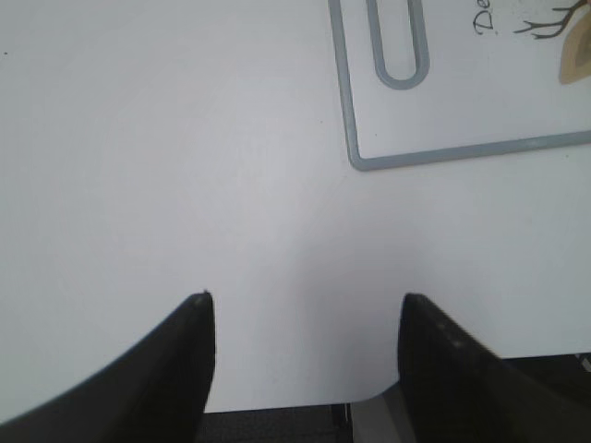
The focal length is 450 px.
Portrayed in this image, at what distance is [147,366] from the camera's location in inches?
3.21

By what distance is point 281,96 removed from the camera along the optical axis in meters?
0.349

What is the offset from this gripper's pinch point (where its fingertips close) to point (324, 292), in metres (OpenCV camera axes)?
(0.018, 0.031, 0.222)

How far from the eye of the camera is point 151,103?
0.352 meters

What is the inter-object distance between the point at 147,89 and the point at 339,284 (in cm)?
21.1

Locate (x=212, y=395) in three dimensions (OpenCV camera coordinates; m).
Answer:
(-0.064, 0.141, 0.343)

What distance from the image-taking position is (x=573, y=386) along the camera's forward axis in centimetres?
33.4

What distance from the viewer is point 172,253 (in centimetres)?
34.8

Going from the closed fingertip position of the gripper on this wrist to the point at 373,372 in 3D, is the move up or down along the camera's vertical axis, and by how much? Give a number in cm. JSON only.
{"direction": "down", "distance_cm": 9.0}

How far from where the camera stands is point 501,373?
8.1 cm

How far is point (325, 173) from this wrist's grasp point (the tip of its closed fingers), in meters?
0.234

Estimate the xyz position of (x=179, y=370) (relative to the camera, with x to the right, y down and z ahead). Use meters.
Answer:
(-0.024, 0.033, 0.093)

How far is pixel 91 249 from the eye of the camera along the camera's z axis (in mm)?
350

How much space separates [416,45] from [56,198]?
0.298m

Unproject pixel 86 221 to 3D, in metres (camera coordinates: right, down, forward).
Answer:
(-0.163, 0.010, 0.351)

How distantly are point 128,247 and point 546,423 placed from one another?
32.8cm

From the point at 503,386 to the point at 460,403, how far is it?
0.010 m

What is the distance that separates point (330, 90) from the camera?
348 millimetres

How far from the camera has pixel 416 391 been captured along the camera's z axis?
0.108 metres

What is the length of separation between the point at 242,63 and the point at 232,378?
0.789 ft

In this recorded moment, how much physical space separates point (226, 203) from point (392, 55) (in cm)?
16.9

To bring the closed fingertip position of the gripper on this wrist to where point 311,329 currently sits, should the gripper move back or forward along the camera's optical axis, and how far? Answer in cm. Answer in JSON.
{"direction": "forward", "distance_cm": 22.1}
